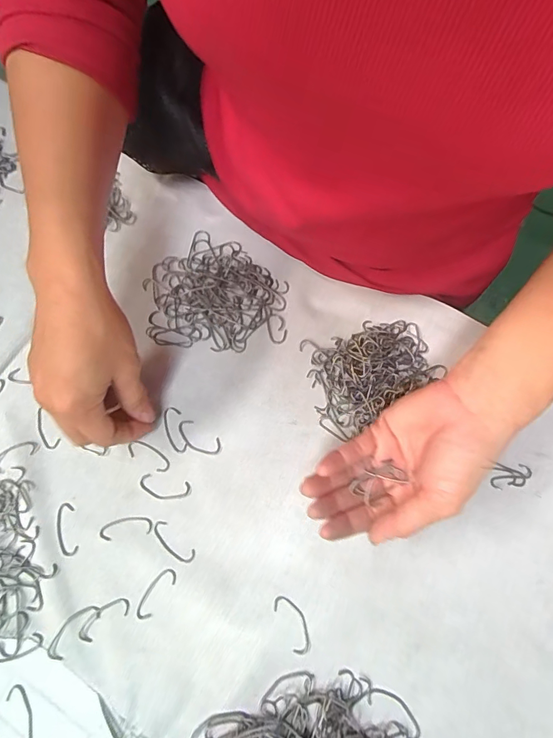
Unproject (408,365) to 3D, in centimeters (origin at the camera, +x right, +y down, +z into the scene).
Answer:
(10.8, -0.3, 34.3)

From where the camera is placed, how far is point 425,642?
289 millimetres

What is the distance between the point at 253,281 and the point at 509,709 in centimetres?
36.0

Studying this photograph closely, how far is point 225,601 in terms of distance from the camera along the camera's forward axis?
0.971ft

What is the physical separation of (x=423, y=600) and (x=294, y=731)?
4.66 inches

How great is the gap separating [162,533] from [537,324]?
0.29m

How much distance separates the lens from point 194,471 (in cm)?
32.4

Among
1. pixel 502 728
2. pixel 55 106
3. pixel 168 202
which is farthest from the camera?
pixel 168 202

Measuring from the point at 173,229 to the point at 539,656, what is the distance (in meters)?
0.44

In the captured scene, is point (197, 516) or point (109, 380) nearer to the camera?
point (109, 380)

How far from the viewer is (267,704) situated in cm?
27.8

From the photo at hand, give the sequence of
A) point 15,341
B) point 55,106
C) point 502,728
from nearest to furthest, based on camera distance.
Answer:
point 55,106, point 502,728, point 15,341

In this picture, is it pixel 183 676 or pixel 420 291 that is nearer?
pixel 183 676

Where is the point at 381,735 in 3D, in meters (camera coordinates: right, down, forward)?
(0.069, 0.238, 0.273)

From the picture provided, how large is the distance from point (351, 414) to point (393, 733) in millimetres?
210

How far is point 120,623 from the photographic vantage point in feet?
0.96

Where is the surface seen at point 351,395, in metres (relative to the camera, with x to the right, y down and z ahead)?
(0.060, 0.021, 0.334)

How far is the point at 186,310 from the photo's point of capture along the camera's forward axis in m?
0.36

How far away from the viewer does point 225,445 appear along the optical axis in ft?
1.08

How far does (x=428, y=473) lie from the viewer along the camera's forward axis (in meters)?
0.26

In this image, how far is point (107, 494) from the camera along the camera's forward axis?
0.32 m

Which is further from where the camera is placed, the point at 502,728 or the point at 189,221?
the point at 189,221

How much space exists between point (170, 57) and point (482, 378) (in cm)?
32.9
